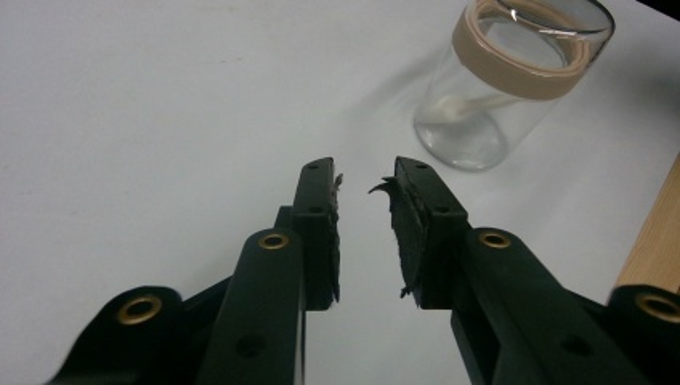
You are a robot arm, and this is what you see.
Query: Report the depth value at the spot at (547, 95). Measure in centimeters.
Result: 20.3
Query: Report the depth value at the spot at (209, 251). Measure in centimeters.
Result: 20.4
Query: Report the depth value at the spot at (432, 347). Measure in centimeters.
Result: 19.4
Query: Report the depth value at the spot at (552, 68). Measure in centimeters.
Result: 19.6
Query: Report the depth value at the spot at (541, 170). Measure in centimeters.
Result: 27.7
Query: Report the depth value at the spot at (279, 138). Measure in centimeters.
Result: 25.4
